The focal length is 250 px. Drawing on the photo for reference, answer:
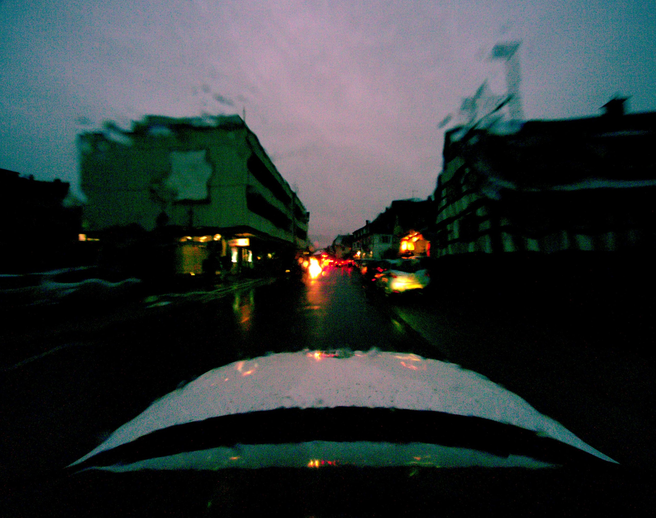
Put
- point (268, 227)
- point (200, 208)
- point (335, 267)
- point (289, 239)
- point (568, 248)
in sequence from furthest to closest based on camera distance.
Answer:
point (335, 267), point (289, 239), point (268, 227), point (200, 208), point (568, 248)

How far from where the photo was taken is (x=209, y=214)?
58.0 feet

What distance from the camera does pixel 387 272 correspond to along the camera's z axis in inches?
338

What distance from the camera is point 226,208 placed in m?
18.1

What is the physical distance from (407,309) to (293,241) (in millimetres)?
30558

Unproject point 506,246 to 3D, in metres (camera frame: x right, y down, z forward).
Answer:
(7.20, -0.44, 10.15)

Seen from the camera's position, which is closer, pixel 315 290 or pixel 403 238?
pixel 315 290

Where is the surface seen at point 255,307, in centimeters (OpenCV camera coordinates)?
(-246, 158, 786)

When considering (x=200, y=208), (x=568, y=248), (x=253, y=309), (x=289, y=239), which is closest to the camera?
(x=253, y=309)

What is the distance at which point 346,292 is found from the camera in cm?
1094

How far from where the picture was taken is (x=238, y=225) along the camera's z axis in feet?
59.1

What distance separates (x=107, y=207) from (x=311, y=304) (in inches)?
783

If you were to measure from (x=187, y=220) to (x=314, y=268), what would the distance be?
149ft

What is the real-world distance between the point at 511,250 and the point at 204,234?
18833 millimetres

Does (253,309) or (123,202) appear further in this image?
(123,202)

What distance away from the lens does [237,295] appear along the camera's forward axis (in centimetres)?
1242

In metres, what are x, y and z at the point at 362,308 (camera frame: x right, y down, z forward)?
(0.90, 1.55, 7.49)

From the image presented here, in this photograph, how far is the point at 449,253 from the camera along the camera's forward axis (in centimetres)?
1550

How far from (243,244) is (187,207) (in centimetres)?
485

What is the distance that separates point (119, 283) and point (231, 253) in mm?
9307

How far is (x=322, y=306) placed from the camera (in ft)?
26.7

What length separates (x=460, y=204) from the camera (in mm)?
13601
